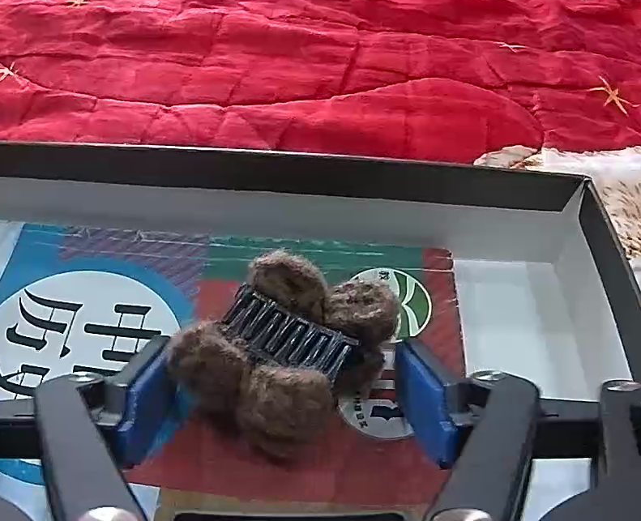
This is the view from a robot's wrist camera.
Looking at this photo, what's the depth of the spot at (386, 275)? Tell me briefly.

The spot at (386, 275) is at a depth of 0.199 m.

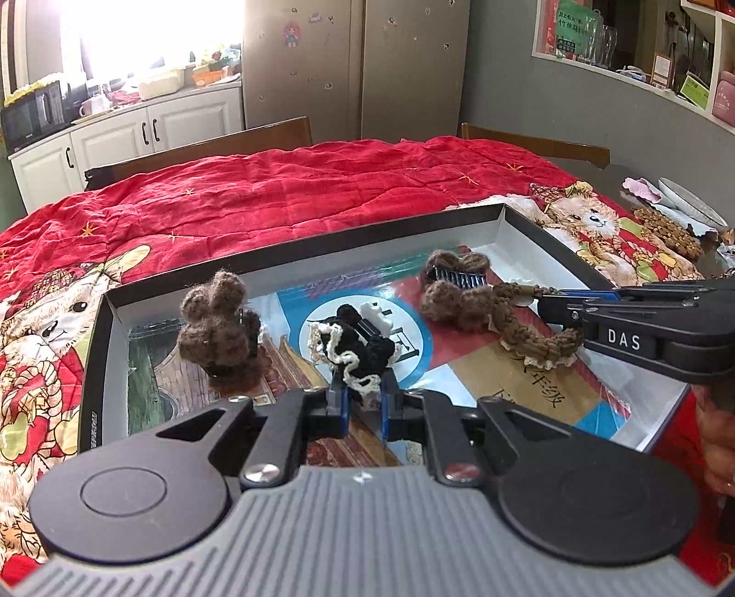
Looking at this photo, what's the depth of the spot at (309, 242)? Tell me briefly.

The spot at (309, 242) is at a depth of 0.220 m.

